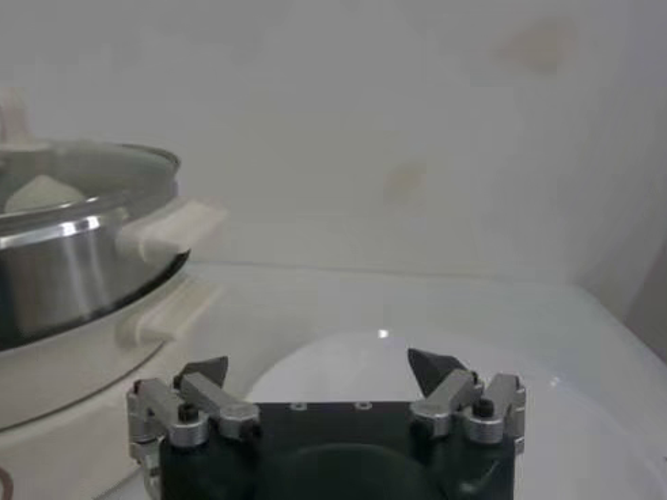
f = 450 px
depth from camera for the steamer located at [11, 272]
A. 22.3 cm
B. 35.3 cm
A. 22.3 cm
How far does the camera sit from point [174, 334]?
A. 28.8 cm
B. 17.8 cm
A. 28.8 cm
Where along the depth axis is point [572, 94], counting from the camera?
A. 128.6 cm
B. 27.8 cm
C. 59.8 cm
C. 59.8 cm
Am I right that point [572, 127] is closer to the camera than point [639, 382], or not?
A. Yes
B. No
B. No
